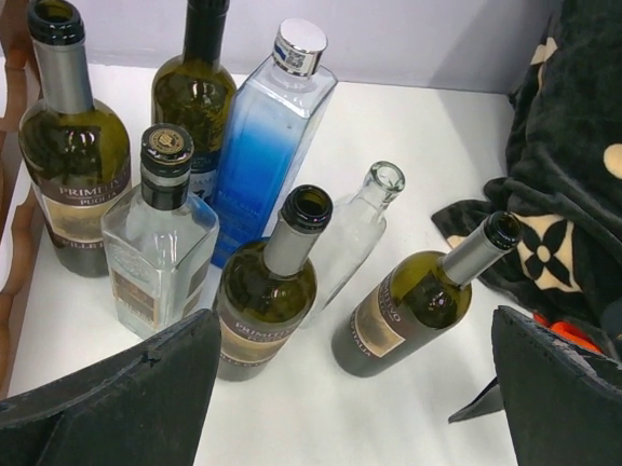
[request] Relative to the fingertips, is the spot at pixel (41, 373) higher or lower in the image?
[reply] lower
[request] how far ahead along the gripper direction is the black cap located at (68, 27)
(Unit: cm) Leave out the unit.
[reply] 19.7
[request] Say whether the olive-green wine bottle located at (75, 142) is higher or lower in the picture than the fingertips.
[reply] higher
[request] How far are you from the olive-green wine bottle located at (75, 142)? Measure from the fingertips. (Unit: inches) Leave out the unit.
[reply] 11.6
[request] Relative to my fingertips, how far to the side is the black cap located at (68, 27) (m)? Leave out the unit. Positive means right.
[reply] -0.167
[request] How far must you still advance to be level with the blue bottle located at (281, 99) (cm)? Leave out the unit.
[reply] 21.7
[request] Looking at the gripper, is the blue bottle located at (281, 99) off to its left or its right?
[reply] left
